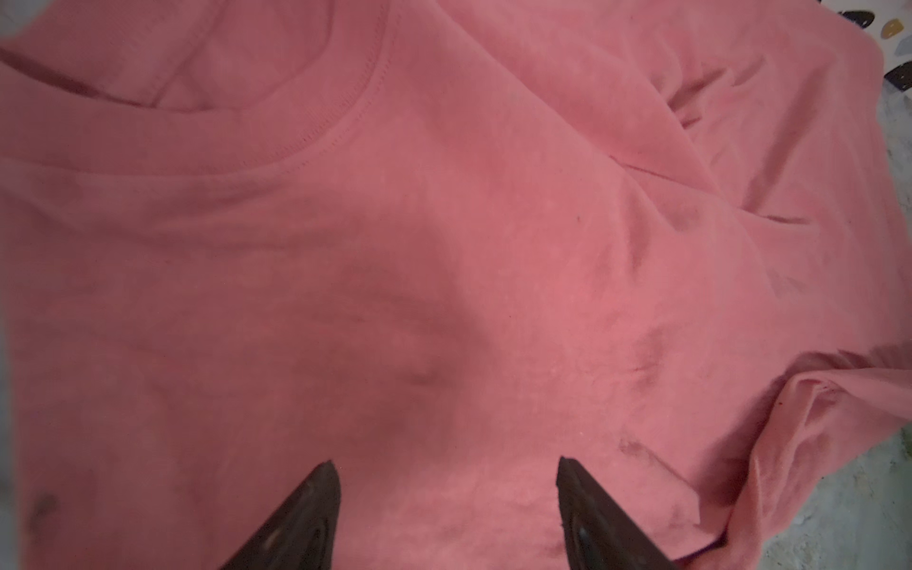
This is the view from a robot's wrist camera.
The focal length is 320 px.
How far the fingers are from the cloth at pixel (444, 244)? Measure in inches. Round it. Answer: 3in away.
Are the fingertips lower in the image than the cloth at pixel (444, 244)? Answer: Yes.
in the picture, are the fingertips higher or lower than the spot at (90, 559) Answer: The fingertips are higher in the picture.
